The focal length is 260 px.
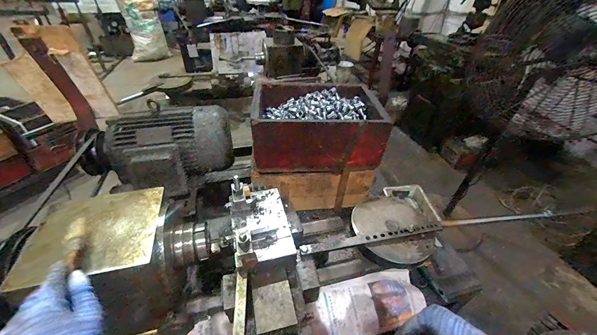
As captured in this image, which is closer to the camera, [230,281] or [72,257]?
[72,257]

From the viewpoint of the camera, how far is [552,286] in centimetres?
145.0

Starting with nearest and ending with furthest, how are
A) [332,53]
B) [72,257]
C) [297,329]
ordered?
[72,257]
[297,329]
[332,53]

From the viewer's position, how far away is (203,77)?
132.5 cm

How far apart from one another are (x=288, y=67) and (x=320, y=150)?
2.906ft

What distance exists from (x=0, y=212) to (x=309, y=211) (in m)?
1.964

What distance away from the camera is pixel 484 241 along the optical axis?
5.279ft

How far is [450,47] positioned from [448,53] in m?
0.087

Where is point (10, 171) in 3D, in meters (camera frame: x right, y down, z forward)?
(-1.708, 0.021, 1.524)

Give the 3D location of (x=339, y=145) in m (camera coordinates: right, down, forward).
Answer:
(0.104, -0.056, 0.653)

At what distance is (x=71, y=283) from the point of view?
0.295m

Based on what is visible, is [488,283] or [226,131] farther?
[488,283]

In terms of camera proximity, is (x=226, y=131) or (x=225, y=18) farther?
(x=225, y=18)

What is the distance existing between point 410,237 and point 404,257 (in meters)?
0.053

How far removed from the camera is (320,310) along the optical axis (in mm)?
562

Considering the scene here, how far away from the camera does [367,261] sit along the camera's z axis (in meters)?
0.573

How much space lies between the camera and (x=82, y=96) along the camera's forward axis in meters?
0.779

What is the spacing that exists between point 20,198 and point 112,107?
1.420m

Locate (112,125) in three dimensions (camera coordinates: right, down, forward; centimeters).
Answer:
(-45.5, -10.3, 63.1)

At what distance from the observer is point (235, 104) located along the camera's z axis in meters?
1.246

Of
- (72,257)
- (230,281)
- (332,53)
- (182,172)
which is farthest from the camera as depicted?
(332,53)

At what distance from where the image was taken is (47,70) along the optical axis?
0.703 m

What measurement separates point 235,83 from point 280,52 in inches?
13.40
